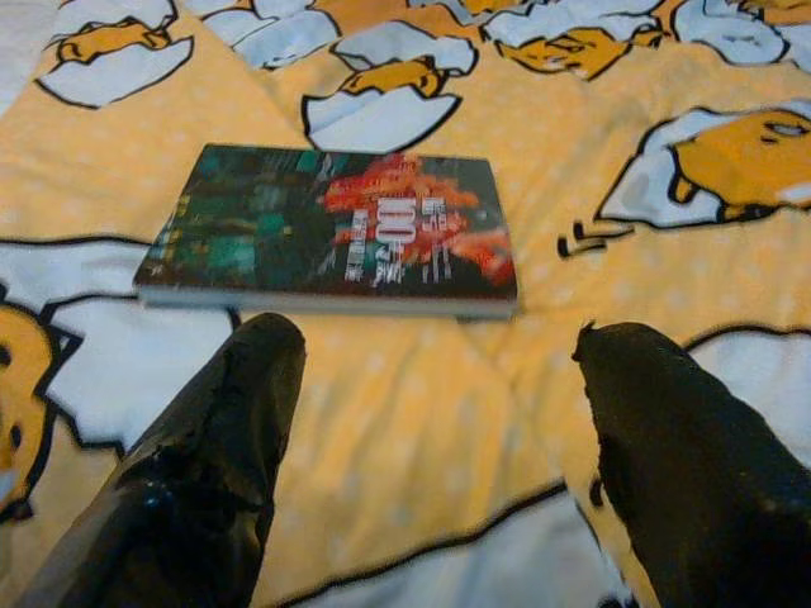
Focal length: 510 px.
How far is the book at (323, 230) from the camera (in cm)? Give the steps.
Actual size ≈ 19.5 cm
Edges: (166, 223), (508, 240)
Apparent size = √((508 - 166)² + (240 - 223)²) = 342 px
Depth = focal length · actual size / apparent size = 510 · 19.5 / 342 = 29.1 cm
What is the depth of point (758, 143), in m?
0.345
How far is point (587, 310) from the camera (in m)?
0.263
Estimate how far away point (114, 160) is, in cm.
33.4
